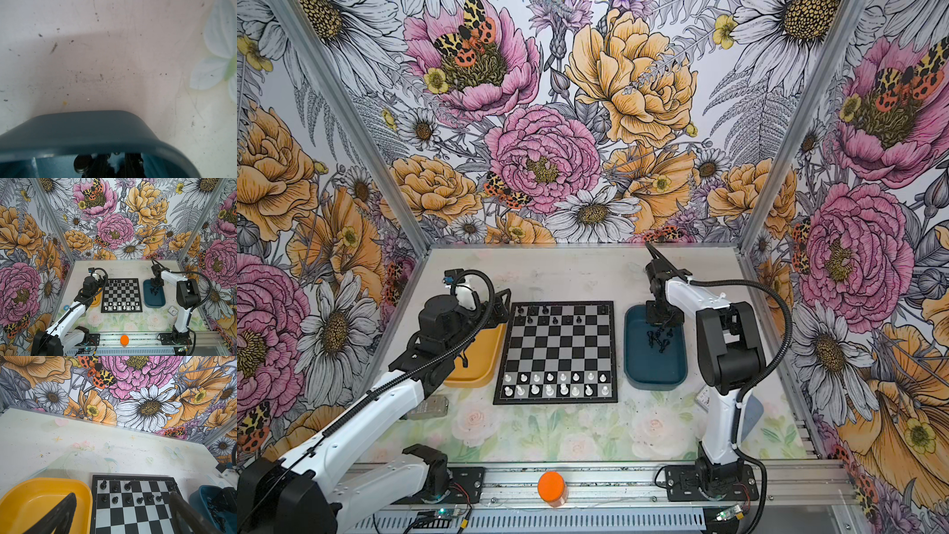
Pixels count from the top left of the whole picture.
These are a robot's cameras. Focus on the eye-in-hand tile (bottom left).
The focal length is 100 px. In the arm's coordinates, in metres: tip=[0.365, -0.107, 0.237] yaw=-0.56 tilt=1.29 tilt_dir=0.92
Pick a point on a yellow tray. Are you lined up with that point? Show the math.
Yellow tray: pixel (30, 495)
Going straight down, the gripper lands at: (93, 533)
Gap right in the image ≈ -0.158 m
Gap up in the image ≈ 0.059 m
Image right, in the arm's axes = (cos(yaw), sin(yaw)) = (cos(-0.56), sin(-0.56)) = (0.847, -0.531)
Image up, in the arm's axes = (-sin(yaw), cos(yaw)) = (0.531, 0.847)
Move = gap right × image right + gap up × image up = -0.158 × (0.847, -0.531) + 0.059 × (0.531, 0.847) = (-0.102, 0.134) m
Goal = tip + move = (0.365, -0.107) + (-0.102, 0.134) = (0.263, 0.027) m
Distance to move = √((-0.102)² + 0.134²) = 0.168 m
Lined up (within 0.02 m)? 0.168 ≥ 0.02, so no
